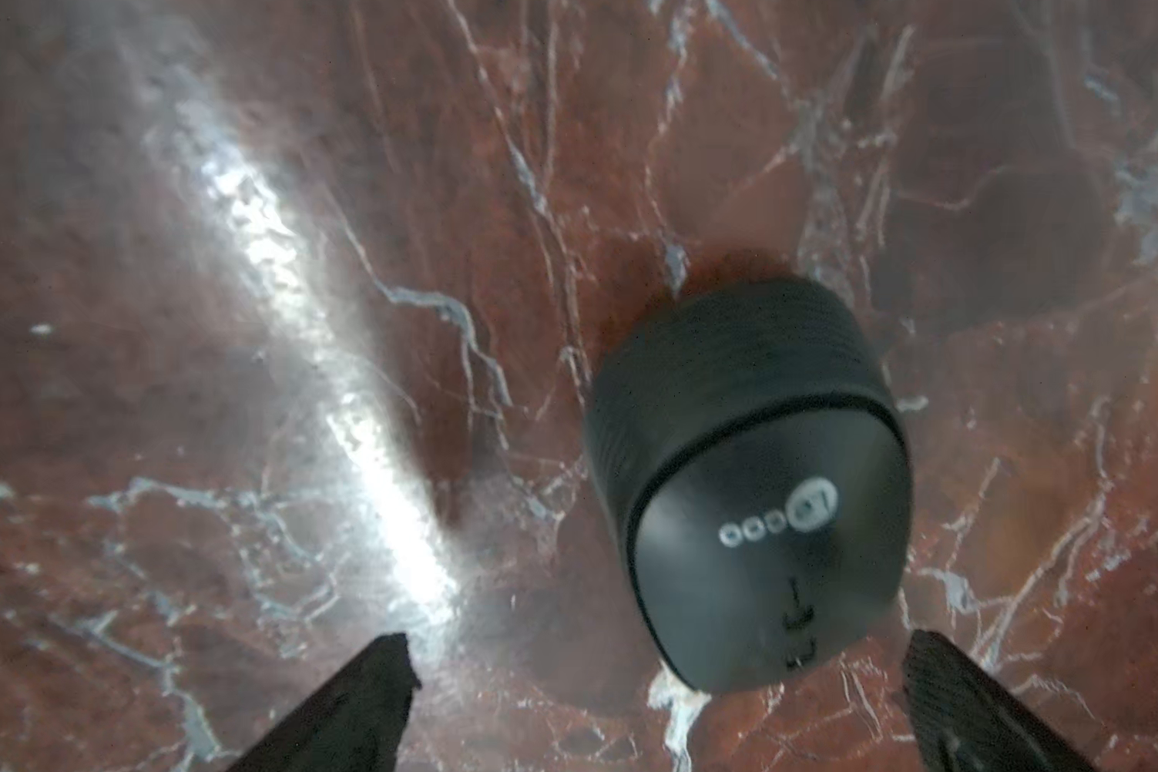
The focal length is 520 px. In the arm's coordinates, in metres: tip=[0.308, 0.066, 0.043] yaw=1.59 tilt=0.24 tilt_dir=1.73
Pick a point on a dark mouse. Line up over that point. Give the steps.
Dark mouse: at (746, 452)
Spot straight below the gripper: (654, 644)
Gap right in the picture ≈ 0.015 m
Gap up in the picture ≈ 0.040 m
Picture right, in the arm's axes = (cos(yaw), sin(yaw)) = (cos(1.59), sin(1.59)) = (-0.019, 1.000)
Picture up, in the arm's axes = (-sin(yaw), cos(yaw)) = (-1.000, -0.019)
Move = gap right * picture right + gap up * picture up = 0.015 * (-0.019, 1.000) + 0.040 * (-1.000, -0.019) = (-0.040, 0.014) m
New position = tip + move = (0.308, 0.066) + (-0.040, 0.014) = (0.268, 0.080) m
Distance to move = sqrt((-0.040)^2 + 0.014^2) = 0.042 m
Lined up already (within 0.02 m)? 0.042 >= 0.02, so no
